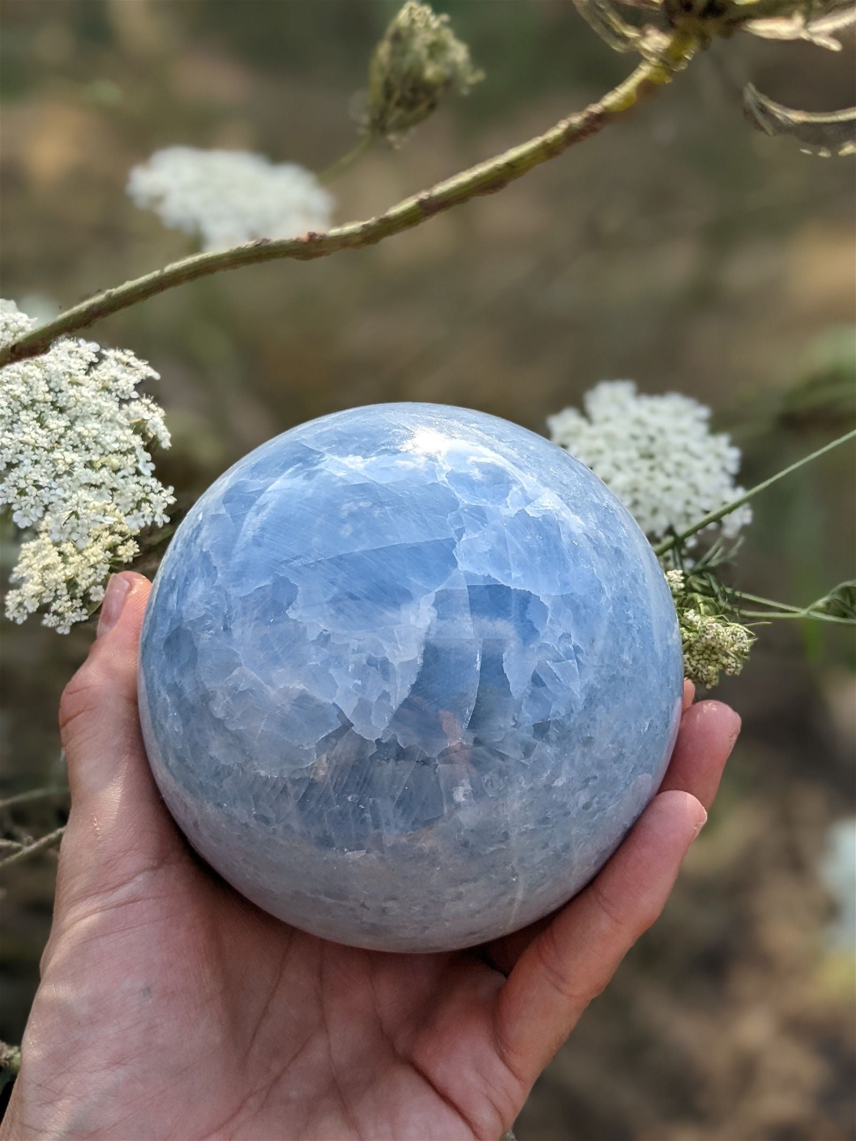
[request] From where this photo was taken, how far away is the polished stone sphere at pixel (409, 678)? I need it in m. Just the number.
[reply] 0.277
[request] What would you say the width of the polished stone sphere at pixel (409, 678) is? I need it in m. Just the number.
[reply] 0.104
